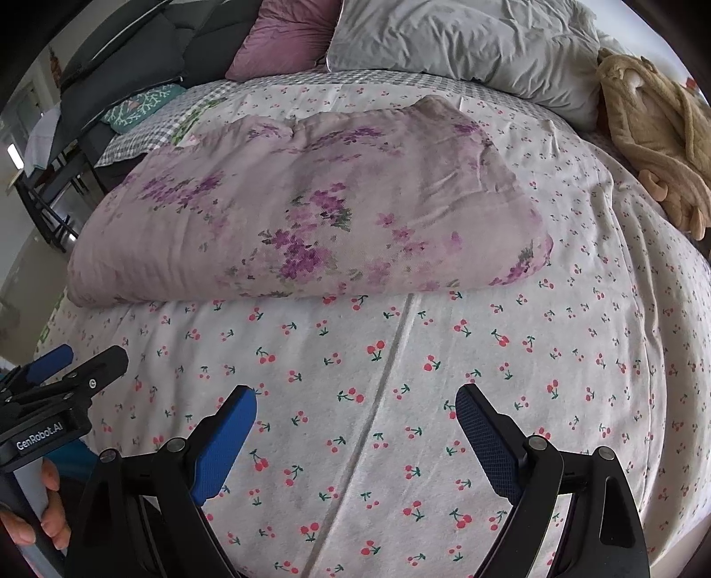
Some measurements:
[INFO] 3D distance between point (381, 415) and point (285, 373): 77mm
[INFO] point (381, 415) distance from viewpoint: 182mm
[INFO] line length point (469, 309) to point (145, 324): 315mm
